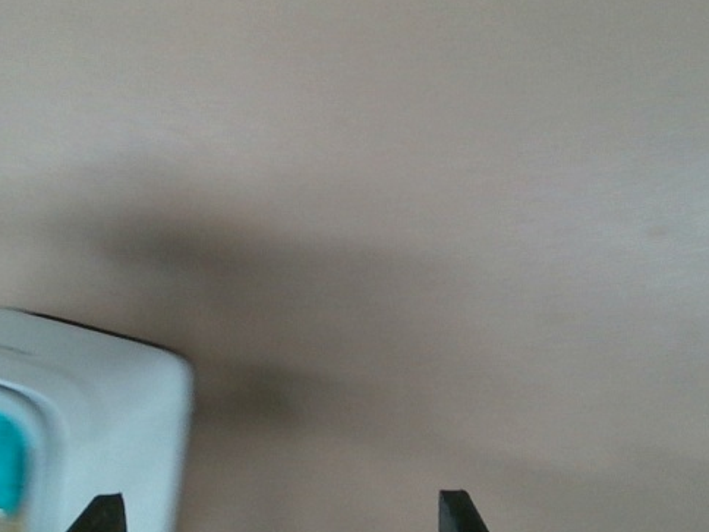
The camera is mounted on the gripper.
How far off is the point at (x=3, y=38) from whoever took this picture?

32.5 centimeters

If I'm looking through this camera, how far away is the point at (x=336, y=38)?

28.6 centimeters

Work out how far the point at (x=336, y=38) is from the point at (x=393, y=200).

8.5 centimeters

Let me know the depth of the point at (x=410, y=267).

28.1 centimeters

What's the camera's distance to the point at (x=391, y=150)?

28.2 centimeters

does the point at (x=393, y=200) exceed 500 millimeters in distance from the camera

no

